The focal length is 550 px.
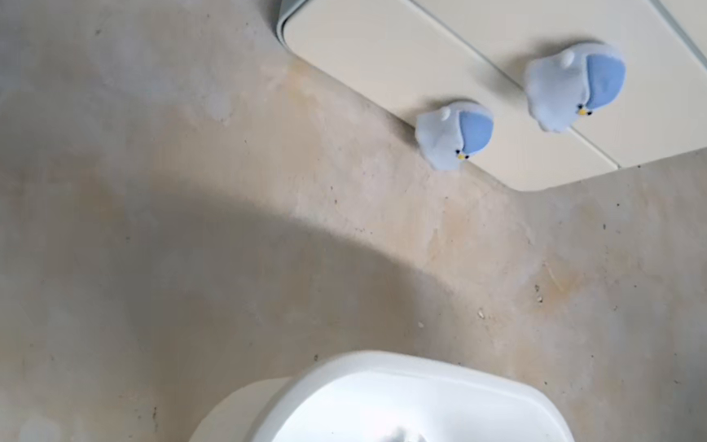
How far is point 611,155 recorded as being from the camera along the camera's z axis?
27.2cm

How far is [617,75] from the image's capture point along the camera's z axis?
204 millimetres

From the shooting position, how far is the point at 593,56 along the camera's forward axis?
0.202 m

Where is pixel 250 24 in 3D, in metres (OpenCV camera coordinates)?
(-0.042, -0.070, 0.227)

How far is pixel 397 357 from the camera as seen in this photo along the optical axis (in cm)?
16.0

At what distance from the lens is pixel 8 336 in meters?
0.153

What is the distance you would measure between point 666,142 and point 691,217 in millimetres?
261

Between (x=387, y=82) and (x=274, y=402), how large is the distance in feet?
0.486

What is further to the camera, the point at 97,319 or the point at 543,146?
the point at 543,146

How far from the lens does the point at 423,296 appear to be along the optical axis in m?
0.264

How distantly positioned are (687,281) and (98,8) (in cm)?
45.5

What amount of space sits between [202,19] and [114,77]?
42 millimetres

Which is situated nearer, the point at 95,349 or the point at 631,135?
the point at 95,349

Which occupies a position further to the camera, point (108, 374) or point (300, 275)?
point (300, 275)

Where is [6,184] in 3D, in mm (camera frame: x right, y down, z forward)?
(-105, -10, 161)

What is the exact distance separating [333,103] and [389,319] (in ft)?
0.302

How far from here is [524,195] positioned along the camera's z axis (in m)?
0.329

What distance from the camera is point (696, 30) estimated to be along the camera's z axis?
0.649ft

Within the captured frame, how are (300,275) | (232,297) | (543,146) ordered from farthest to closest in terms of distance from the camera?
(543,146)
(300,275)
(232,297)

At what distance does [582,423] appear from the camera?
0.337m

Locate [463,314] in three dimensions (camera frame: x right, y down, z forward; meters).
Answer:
(0.055, 0.046, 0.281)

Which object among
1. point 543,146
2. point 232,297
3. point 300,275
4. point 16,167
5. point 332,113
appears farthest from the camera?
point 543,146

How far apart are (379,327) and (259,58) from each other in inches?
4.58
